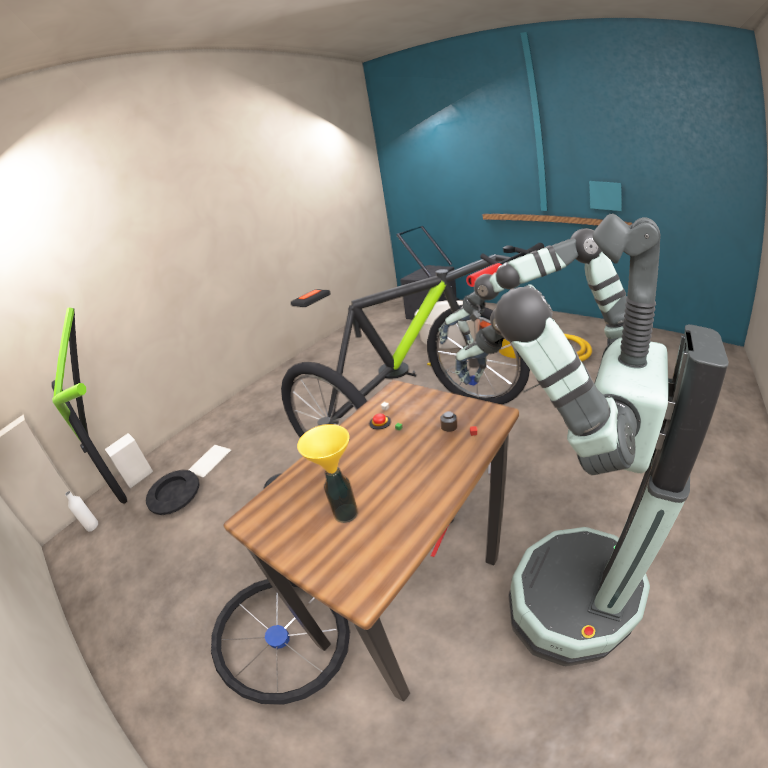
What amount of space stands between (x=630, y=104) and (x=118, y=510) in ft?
16.548

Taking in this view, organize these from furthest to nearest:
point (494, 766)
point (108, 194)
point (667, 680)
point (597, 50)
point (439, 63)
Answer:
point (439, 63) > point (597, 50) > point (108, 194) > point (667, 680) > point (494, 766)

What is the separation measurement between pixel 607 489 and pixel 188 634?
2.152 m

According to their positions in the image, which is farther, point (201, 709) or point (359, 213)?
point (359, 213)

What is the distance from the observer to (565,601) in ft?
3.570

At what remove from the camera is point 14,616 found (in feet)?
2.765

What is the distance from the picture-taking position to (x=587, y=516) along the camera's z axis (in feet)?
5.379

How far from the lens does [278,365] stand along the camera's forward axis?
3.566 metres

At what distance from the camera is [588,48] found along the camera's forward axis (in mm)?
2171

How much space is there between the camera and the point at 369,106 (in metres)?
3.692

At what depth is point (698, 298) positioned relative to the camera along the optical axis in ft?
8.996

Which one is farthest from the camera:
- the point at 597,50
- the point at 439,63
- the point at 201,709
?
the point at 439,63

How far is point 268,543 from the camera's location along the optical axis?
2.739ft

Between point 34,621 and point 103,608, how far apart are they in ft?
1.591

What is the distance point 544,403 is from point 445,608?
5.136 feet

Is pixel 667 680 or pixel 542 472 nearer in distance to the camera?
pixel 667 680

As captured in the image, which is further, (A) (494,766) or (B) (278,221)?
(B) (278,221)

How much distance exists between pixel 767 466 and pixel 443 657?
85.12 inches

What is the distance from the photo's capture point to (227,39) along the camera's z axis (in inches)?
79.99

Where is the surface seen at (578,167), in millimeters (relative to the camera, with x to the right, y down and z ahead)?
(1768, -1968, 2877)

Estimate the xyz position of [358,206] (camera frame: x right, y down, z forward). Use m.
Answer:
(-0.278, -1.933, 3.961)

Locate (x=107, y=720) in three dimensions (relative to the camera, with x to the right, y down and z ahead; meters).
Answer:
(-1.113, 1.354, 0.864)

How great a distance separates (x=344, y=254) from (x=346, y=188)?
2.364 ft
